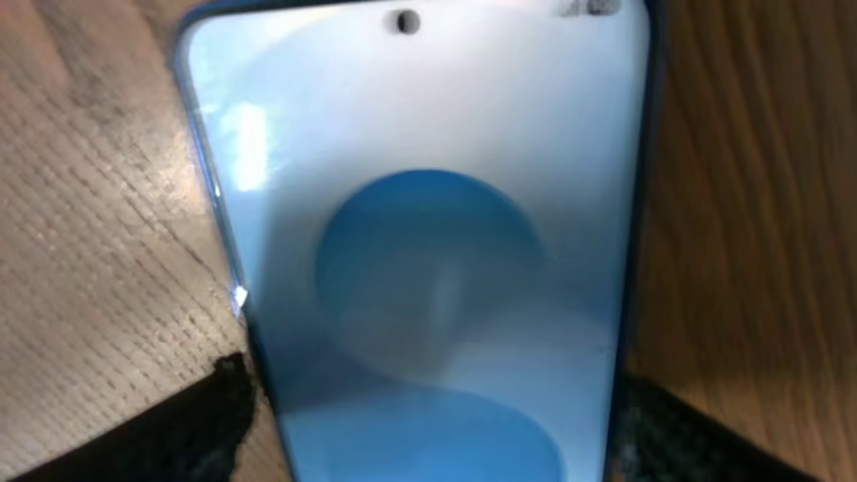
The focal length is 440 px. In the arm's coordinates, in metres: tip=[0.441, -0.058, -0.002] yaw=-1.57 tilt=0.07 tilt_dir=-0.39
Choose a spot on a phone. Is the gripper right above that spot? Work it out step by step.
Phone: pixel (423, 127)
Where the gripper would land: (427, 393)
Gap right in the picture ≈ -0.001 m
Gap up in the picture ≈ 0.057 m
Picture right, in the arm's axes = (cos(yaw), sin(yaw)) = (cos(-1.57), sin(-1.57)) = (0.001, -1.000)
Picture up, in the arm's axes = (-sin(yaw), cos(yaw)) = (1.000, 0.001)
Move = gap right · picture right + gap up · picture up = -0.001 · (0.001, -1.000) + 0.057 · (1.000, 0.001) = (0.057, 0.001) m
New position = tip + move = (0.441, -0.058) + (0.057, 0.001) = (0.498, -0.057) m
Distance to move = √(0.057² + 0.001²) = 0.057 m
Lined up (within 0.02 m)? 0.057 ≥ 0.02, so no
